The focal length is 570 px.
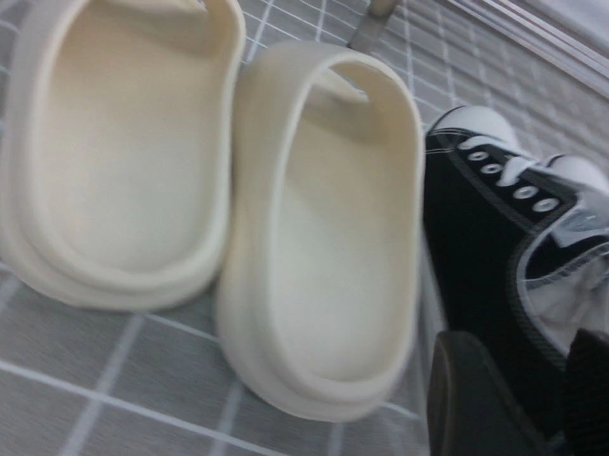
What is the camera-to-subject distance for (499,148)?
340 mm

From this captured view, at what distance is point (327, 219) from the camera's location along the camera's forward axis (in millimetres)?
299

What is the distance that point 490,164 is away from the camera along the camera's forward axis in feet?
1.067

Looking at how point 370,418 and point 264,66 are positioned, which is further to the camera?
point 264,66

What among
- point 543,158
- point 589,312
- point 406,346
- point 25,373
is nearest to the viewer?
point 25,373

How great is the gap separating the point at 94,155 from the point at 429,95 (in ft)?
1.154

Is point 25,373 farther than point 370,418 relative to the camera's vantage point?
No

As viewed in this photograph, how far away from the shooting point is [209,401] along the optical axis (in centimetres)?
21.8

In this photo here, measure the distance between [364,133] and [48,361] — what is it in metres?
0.211

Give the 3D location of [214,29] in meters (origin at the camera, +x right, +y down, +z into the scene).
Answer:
(-0.048, -0.105, 0.306)

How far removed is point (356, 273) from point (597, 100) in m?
0.619

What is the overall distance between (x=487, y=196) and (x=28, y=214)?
222 mm

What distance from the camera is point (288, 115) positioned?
0.268m

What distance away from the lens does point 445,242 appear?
30.9cm

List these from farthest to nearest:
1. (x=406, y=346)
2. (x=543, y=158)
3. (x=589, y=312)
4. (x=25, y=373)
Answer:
(x=543, y=158) → (x=589, y=312) → (x=406, y=346) → (x=25, y=373)

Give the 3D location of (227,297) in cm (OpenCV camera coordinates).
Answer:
(-3.2, 2.9, 23.6)

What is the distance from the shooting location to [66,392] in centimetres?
19.5

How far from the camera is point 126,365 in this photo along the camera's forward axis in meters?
0.212

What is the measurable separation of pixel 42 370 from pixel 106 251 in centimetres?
4.8

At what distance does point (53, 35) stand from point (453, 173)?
21.8cm

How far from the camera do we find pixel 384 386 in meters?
0.225

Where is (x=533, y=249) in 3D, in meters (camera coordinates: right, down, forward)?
(0.106, 0.010, 0.268)

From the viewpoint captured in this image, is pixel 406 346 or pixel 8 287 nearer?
pixel 8 287
